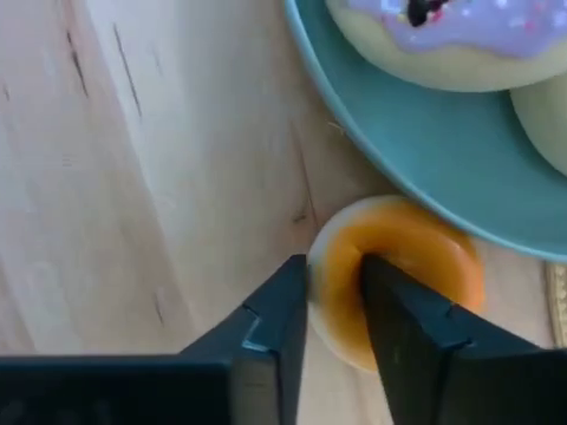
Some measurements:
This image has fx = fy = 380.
depth at the point at (x=62, y=178): 107 millimetres
the point at (x=256, y=187) depth: 111 millimetres
nearest to cam (the point at (x=145, y=329)|the tiny orange donut at (x=438, y=266)): The tiny orange donut at (x=438, y=266)
